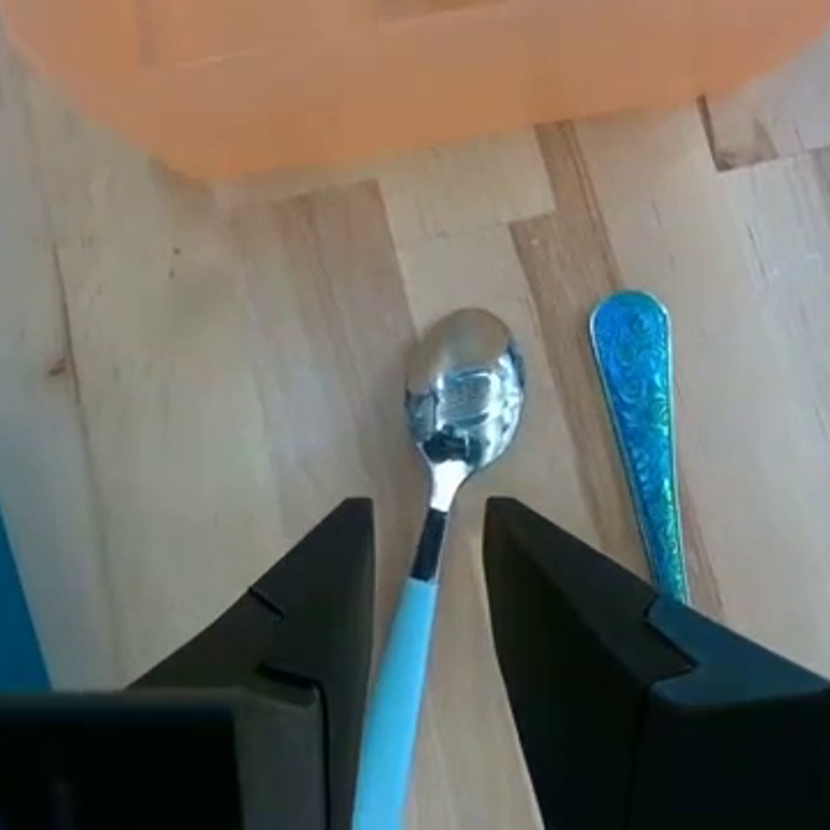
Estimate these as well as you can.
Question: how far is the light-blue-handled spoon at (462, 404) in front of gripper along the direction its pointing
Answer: ~0.081 m.

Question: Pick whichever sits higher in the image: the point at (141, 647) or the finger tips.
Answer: The finger tips.

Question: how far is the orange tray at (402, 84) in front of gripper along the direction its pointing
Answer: ~0.074 m.

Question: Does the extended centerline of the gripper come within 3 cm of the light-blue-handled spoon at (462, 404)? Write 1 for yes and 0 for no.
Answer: 1

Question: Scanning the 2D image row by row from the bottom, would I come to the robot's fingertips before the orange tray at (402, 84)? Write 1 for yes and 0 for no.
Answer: 1.

